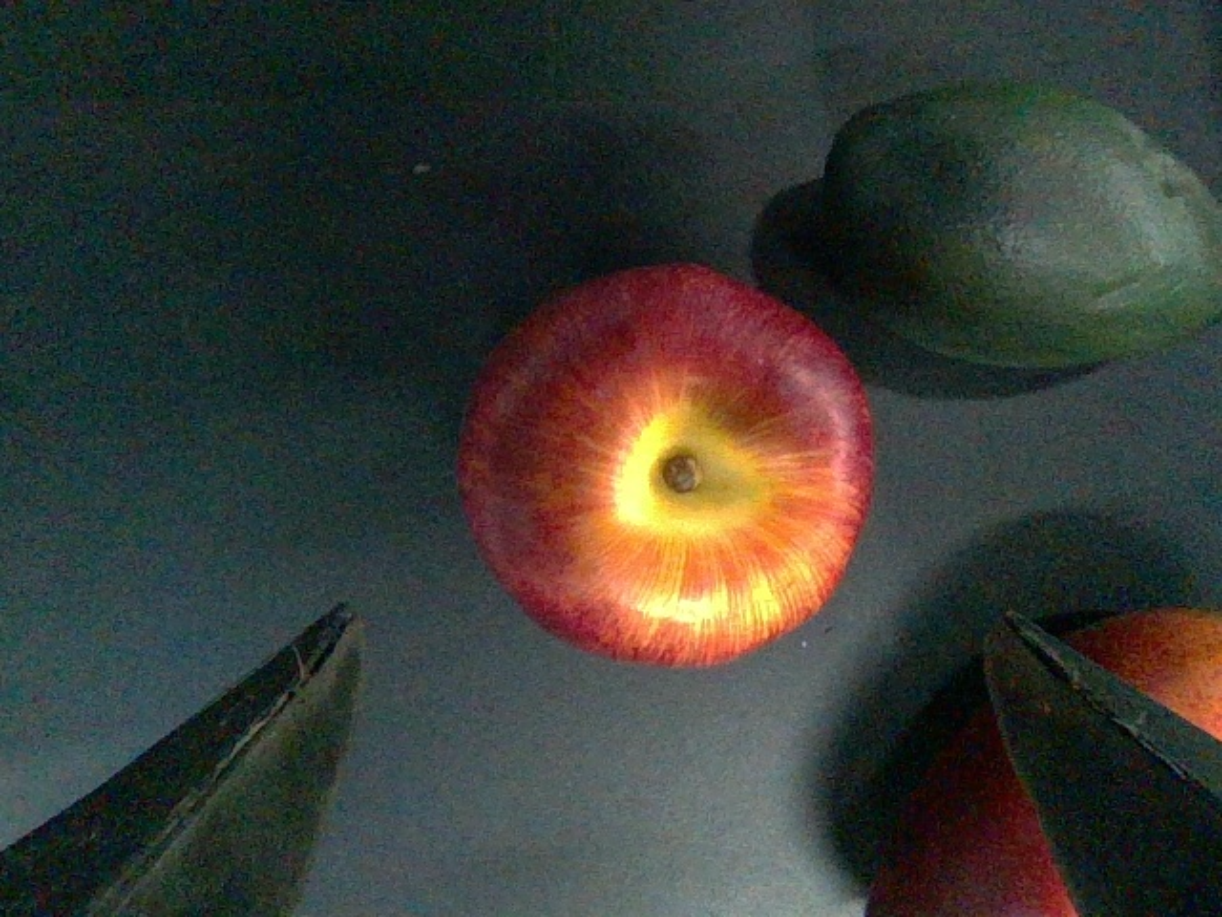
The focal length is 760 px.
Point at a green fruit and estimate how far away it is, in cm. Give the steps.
Position in the image: (1022, 220)
Endpoints: (1011, 85), (1011, 367)
Apparent size = 367 - 85 = 282 px
Actual size ≈ 5.9 cm
Distance = focal length · actual size / apparent size = 760 · 5.9 / 282 = 15.9 cm
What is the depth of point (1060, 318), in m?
0.156
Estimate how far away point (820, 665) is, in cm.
20.0
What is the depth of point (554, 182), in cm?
19.7
